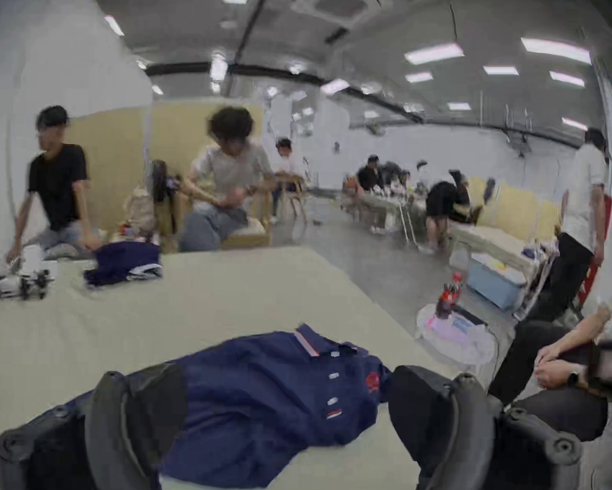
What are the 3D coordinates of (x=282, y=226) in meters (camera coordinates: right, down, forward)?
(-0.333, -0.269, 3.212)

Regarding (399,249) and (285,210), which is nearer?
(399,249)

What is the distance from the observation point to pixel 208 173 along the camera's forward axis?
124.3 centimetres

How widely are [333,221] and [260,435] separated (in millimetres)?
3679

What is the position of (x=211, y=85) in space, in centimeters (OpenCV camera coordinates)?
(-257.4, -469.7, 499.3)

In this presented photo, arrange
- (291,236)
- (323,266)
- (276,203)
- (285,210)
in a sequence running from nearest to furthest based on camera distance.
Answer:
(323,266) < (291,236) < (276,203) < (285,210)

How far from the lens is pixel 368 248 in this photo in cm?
270.6

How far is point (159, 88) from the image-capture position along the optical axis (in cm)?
428.6

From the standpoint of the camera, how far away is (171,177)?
57.57 inches

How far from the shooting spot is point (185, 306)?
0.550 meters

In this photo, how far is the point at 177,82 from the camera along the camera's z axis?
446.1cm

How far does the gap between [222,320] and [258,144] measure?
1.097m

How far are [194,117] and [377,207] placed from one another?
133.17 inches

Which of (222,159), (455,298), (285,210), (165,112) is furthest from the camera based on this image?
(285,210)

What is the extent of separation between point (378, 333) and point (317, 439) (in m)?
0.351

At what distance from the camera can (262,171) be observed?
1321mm

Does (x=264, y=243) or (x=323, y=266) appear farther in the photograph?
(x=264, y=243)

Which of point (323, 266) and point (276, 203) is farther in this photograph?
point (276, 203)

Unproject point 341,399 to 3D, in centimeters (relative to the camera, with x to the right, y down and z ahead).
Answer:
(6.2, 25.0, 30.1)

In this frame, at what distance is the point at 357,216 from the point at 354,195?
49.7 centimetres

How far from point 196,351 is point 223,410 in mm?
173

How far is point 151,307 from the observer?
0.508 meters

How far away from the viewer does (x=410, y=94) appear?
719.0 centimetres
